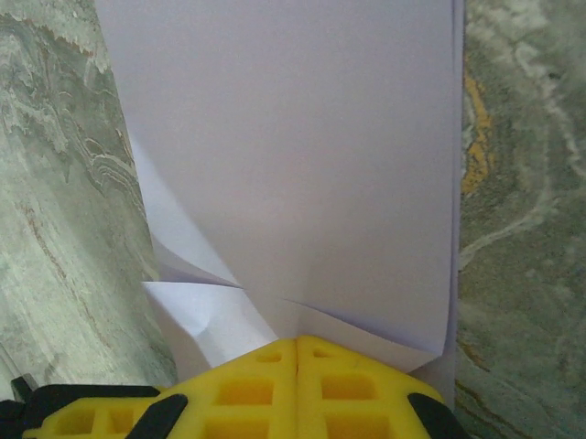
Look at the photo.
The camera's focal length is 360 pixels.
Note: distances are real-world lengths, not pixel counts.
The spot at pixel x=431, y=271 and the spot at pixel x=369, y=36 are 45mm apart.
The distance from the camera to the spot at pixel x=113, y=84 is 127mm.
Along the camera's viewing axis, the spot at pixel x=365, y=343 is 83mm out.
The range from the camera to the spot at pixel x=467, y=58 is 56mm.
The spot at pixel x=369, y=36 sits 65mm from the camera.
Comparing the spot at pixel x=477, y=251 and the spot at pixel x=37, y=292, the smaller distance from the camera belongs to the spot at pixel x=477, y=251.
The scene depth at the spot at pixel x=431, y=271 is 69mm.
